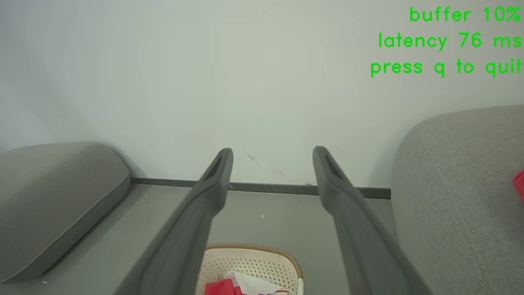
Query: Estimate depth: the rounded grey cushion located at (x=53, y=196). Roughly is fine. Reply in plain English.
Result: In camera coordinates, the rounded grey cushion located at (x=53, y=196) has a depth of 0.72 m.
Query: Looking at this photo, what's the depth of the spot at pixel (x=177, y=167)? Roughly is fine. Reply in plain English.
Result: The scene depth at the spot at pixel (x=177, y=167) is 0.90 m.
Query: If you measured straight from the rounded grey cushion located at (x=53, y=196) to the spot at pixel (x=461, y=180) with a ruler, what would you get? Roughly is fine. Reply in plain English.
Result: From the rounded grey cushion located at (x=53, y=196) to the spot at pixel (x=461, y=180) it is 1.14 m.
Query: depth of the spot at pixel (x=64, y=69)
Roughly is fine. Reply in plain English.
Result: As far as I can tell, the spot at pixel (x=64, y=69) is 0.74 m from the camera.
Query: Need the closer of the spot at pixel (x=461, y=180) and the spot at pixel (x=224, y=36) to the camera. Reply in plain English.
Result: Checking the spot at pixel (x=461, y=180) against the spot at pixel (x=224, y=36), the one with less depth is the spot at pixel (x=461, y=180).
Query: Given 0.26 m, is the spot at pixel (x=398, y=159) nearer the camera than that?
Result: no
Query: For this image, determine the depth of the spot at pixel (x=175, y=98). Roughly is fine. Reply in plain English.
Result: The depth of the spot at pixel (x=175, y=98) is 0.66 m.
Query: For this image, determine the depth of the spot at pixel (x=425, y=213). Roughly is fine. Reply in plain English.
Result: The camera sees the spot at pixel (x=425, y=213) at a depth of 0.28 m.
